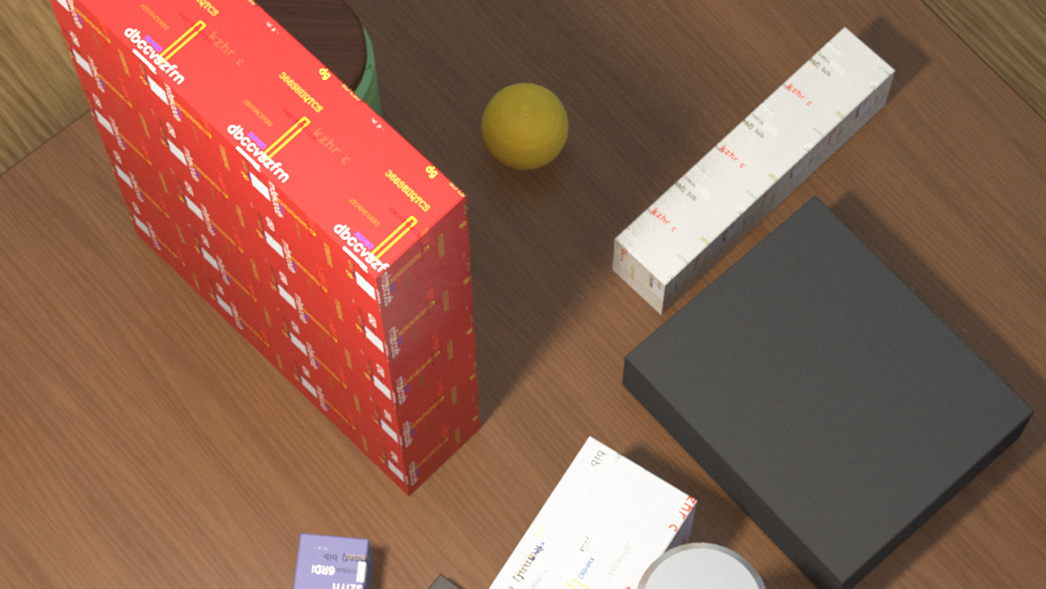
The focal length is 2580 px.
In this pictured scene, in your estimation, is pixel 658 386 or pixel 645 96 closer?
pixel 658 386

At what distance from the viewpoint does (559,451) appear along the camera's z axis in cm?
140.2

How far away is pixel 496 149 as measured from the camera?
1.434 meters

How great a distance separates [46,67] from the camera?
2.368 m

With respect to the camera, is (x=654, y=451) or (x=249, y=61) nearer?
(x=249, y=61)

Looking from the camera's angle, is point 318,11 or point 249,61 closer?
point 249,61

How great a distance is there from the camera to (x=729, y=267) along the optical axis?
54.78 inches

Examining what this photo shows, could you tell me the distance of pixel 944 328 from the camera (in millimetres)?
1378

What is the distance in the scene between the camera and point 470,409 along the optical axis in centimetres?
136.2

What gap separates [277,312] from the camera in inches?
51.42

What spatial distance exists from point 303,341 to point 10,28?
1.166m

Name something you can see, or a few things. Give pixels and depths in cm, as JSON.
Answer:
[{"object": "box", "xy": [291, 215], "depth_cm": 113.1}]

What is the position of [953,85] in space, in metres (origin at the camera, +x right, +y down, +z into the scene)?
(0.247, -0.120, 1.482)

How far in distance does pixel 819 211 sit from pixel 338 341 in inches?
11.99

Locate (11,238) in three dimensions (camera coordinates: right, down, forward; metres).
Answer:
(-0.287, -0.032, 1.449)

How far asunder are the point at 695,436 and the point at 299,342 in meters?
0.217

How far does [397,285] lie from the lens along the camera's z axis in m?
1.125

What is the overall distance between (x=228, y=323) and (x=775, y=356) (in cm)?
30.4
